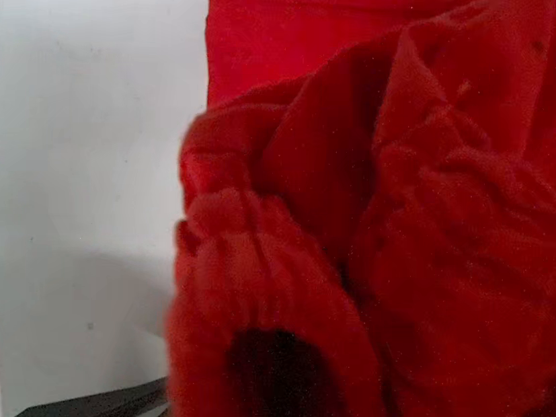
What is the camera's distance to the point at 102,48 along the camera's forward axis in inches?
9.15

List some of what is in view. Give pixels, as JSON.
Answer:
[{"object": "elastic waistband", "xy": [262, 253]}]

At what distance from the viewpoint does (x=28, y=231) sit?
0.252 meters

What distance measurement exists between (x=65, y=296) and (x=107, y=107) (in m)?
0.095

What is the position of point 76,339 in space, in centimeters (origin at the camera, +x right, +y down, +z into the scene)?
(-10.3, 6.4, 25.0)

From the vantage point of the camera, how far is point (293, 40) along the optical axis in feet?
0.636

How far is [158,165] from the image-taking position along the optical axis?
22.9cm

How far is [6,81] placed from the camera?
249 mm

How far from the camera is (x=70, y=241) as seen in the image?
246 mm

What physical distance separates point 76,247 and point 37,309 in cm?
4.0

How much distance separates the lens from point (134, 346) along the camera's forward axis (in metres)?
0.241

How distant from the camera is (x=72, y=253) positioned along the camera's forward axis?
9.70 inches

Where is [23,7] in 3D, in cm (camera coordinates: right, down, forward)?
(-12.7, -9.5, 24.2)

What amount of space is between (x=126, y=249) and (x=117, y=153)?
0.045 meters

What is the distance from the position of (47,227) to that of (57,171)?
0.092 ft
